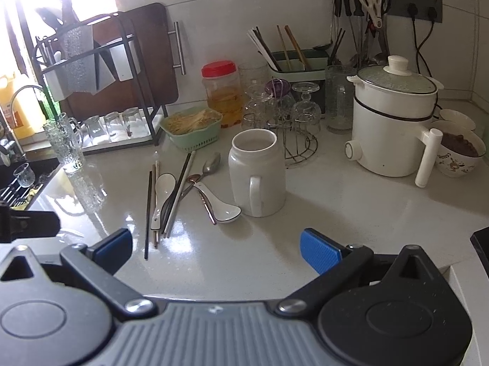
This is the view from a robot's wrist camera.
Turn this photo 90° to the right: does the white ceramic jar at [256, 159] end up above or below the white cooker at [391, 142]?
Answer: above
If the image's left-right axis were kept as is, which side of the white ceramic jar at [256, 159] would the black chopstick at [148, 202] be on: right or left?
Answer: left
If the photo were flipped upside down, which of the red-lidded jar at [221, 81] or the white ceramic jar at [256, 159] would end up nearer the bottom edge?
Answer: the red-lidded jar
If a reach ended at the red-lidded jar at [221, 81] instead of the white cooker at [391, 142], which way must the arm go to fix it, right or left?
Answer: right
